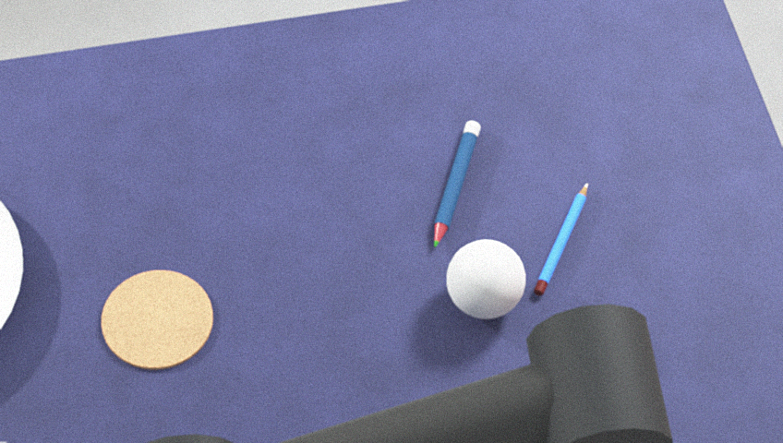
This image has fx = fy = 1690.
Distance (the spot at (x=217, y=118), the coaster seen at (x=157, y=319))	0.2 m
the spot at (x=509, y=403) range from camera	1.1 m
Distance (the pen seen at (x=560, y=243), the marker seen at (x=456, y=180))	0.1 m
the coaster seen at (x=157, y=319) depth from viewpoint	1.4 m
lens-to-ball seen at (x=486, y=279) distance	1.4 m
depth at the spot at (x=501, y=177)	1.5 m
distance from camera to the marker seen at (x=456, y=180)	1.5 m
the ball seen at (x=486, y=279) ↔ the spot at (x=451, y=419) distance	0.3 m
